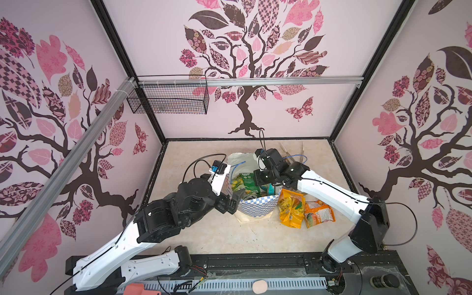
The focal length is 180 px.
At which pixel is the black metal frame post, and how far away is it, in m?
(116, 39), 0.768 m
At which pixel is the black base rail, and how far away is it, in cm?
(351, 279), 72.6 cm
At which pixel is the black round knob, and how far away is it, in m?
(390, 280), 0.637 m
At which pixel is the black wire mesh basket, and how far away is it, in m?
(173, 93), 0.957 m
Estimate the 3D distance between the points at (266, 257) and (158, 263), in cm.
44.8
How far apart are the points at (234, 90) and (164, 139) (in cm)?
60.5
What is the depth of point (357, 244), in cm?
48.0
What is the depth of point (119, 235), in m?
0.399
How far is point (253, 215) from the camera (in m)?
0.806
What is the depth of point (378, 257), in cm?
78.7
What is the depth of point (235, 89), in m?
1.001
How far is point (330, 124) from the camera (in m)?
1.230
